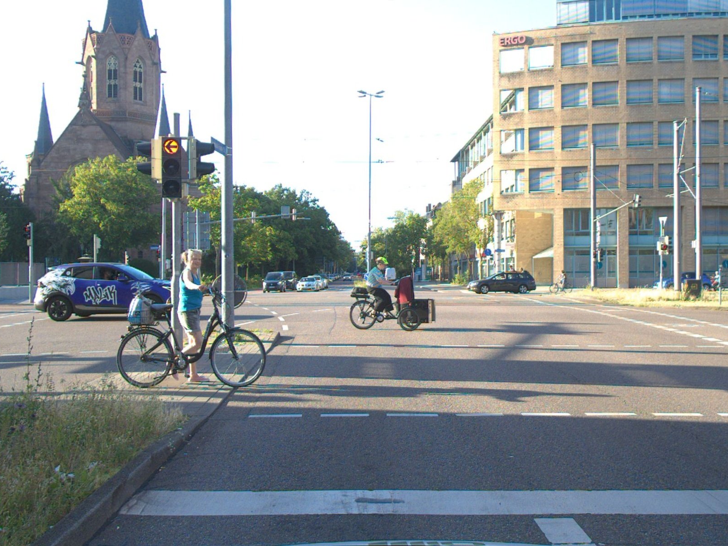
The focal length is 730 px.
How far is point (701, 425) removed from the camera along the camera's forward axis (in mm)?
7007

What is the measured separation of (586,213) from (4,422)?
6873cm

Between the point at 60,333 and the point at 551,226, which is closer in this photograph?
the point at 60,333

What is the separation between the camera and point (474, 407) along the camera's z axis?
794 cm

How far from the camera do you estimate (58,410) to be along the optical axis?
5698mm

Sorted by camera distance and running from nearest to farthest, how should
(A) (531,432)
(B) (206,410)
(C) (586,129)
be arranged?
(A) (531,432), (B) (206,410), (C) (586,129)

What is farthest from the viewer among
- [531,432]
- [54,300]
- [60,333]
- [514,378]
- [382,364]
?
[54,300]

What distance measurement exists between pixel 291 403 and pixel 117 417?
234cm

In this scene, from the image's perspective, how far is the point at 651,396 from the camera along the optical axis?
8.50 m

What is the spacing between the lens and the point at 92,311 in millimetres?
21693

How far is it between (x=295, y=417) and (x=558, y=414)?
2.70m

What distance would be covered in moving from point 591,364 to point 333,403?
16.0 feet

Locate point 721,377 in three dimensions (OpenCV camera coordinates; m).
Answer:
(4.95, 1.38, 10.04)

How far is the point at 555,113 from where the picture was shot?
6502 centimetres

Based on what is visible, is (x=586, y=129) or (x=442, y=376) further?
(x=586, y=129)

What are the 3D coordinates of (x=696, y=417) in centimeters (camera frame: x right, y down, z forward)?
(337, 139, 734)

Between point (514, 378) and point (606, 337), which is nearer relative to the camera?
point (514, 378)

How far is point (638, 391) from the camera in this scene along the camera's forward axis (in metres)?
8.70

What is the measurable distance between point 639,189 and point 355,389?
59.9 metres

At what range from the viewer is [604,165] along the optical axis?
6403cm

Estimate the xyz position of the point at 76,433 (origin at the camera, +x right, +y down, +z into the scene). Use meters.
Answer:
(-2.38, 1.27, 6.17)

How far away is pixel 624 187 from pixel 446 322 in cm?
4988

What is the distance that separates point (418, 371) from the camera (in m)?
10.6
